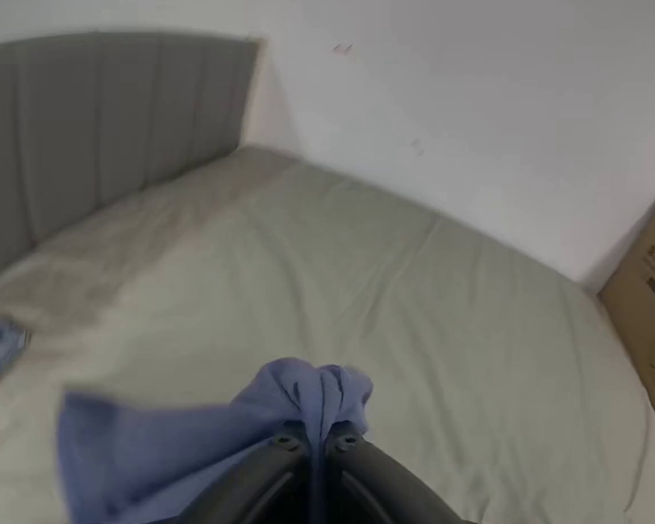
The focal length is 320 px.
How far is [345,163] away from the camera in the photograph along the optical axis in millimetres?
1067

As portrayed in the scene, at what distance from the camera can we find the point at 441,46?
0.80 meters

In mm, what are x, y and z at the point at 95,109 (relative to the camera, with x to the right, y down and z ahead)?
(-405, -278, 433)

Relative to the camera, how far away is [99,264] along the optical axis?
43.0 cm

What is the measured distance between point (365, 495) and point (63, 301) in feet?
1.56

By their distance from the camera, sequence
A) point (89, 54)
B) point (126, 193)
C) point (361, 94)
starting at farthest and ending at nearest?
point (361, 94), point (126, 193), point (89, 54)

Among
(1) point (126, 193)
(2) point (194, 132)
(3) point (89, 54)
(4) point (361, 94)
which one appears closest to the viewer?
(3) point (89, 54)

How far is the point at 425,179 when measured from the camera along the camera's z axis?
3.351ft

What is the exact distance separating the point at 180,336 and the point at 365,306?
0.29 meters

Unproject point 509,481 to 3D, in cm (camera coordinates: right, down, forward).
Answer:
(24.4, 28.5, 31.7)

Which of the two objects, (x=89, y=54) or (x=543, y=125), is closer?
(x=89, y=54)

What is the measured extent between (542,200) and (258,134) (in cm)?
101.2

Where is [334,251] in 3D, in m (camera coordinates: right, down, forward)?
(0.015, -0.022, 0.640)

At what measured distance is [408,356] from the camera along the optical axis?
46.0 cm

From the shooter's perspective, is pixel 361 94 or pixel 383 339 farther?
pixel 361 94

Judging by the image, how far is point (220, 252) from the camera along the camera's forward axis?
1.764 ft

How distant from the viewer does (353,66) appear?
0.90 meters

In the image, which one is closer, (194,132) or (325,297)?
(325,297)

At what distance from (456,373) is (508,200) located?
760 millimetres

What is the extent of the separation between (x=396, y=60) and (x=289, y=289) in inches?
31.50

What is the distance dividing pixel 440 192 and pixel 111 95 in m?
0.96

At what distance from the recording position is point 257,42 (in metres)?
0.85

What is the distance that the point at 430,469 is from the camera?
317 mm
